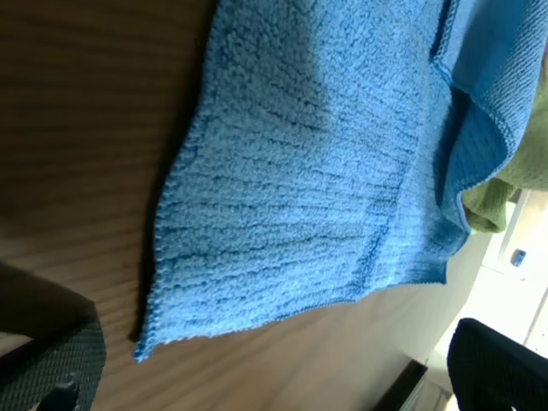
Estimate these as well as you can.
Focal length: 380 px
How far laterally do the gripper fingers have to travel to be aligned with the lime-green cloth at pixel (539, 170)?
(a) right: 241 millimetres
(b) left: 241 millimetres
(a)
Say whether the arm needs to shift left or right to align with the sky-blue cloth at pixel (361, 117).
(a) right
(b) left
(a)
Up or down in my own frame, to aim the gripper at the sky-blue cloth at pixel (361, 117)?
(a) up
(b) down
(a)
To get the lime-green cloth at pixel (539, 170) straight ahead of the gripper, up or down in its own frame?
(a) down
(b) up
(a)
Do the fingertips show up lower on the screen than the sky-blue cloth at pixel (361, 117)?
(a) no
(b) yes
(b)
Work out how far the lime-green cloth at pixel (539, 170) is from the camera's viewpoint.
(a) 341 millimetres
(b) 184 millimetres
(a)
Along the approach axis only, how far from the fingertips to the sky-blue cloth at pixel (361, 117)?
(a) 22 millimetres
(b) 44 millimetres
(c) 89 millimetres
(c)
